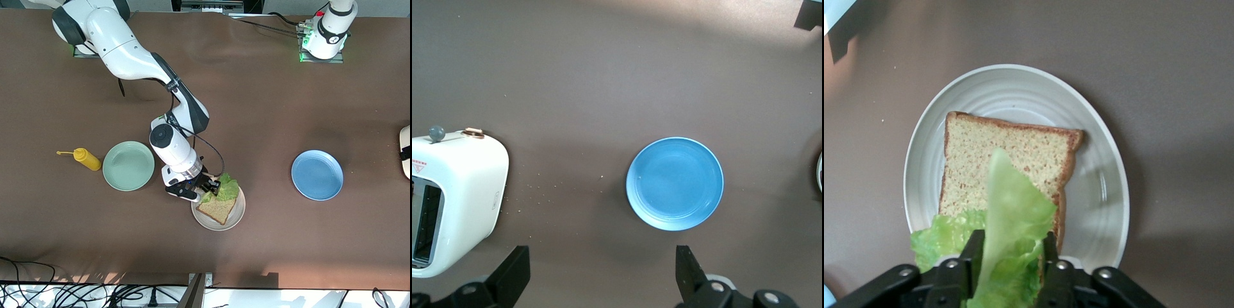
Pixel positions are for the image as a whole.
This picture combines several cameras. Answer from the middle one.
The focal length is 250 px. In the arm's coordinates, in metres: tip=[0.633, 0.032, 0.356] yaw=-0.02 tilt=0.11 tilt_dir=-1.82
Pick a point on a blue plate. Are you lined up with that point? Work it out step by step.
Blue plate: pixel (675, 183)
Where the gripper would land: (618, 152)
Offset right in the image ~ 0.120 m
Offset up in the image ~ -0.068 m
Image right, in the arm's axes = (cos(yaw), sin(yaw)) = (cos(-0.02), sin(-0.02)) = (1.000, -0.020)
Image up, in the arm's axes = (-sin(yaw), cos(yaw)) = (0.020, 1.000)
Move = offset right * image right + offset up * image up = 0.120 * (1.000, -0.020) + (-0.068) * (0.020, 1.000) = (0.119, -0.070) m
Target = tip + move = (0.633, 0.032) + (0.119, -0.070) = (0.752, -0.038) m
Length of the move = sqrt(0.119**2 + (-0.070)**2) = 0.138 m
Lined up (within 0.02 m)? 0.138 >= 0.02, so no
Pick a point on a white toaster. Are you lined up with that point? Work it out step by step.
White toaster: pixel (450, 200)
Where the gripper would land: (618, 152)
Offset right in the image ~ -0.248 m
Offset up in the image ~ -0.038 m
Image right, in the arm's axes = (cos(yaw), sin(yaw)) = (cos(-0.02), sin(-0.02)) = (1.000, -0.020)
Image up, in the arm's axes = (-sin(yaw), cos(yaw)) = (0.020, 1.000)
Move = offset right * image right + offset up * image up = -0.248 * (1.000, -0.020) + (-0.038) * (0.020, 1.000) = (-0.249, -0.033) m
Target = tip + move = (0.633, 0.032) + (-0.249, -0.033) = (0.384, -0.001) m
Length of the move = sqrt((-0.249)**2 + (-0.033)**2) = 0.251 m
Lined up (within 0.02 m)? 0.251 >= 0.02, so no
